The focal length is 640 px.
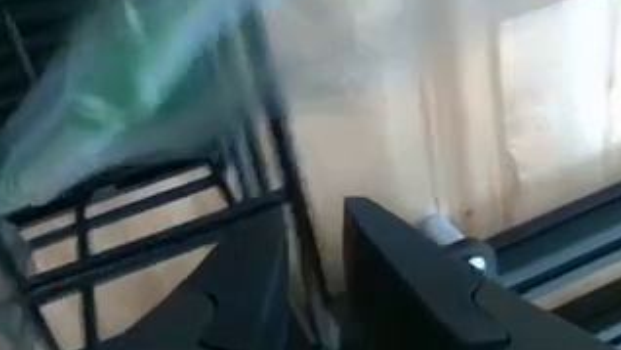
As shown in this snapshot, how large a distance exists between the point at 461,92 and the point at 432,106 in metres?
0.012

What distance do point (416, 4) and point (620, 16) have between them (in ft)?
0.275

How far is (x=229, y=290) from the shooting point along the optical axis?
7.2cm

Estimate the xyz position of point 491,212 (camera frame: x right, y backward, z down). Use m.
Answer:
(0.069, -0.254, 0.014)

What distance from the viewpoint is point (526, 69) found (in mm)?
225

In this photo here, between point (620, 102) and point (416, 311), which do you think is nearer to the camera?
point (416, 311)

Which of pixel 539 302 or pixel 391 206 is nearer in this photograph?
pixel 391 206

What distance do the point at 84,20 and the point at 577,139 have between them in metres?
0.189

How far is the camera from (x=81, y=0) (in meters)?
0.155

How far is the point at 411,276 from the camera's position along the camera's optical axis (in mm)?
77

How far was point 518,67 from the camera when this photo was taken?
224 mm

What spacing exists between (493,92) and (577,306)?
11.0cm

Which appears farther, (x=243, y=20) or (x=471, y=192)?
(x=471, y=192)

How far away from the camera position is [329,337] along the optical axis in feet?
0.719

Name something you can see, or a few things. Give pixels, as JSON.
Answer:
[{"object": "wrapped toothbrush", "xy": [114, 71]}]

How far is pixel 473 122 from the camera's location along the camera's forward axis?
0.749ft

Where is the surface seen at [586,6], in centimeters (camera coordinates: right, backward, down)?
(9.6, -22.2, -5.9)

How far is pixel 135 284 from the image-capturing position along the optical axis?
0.207 meters
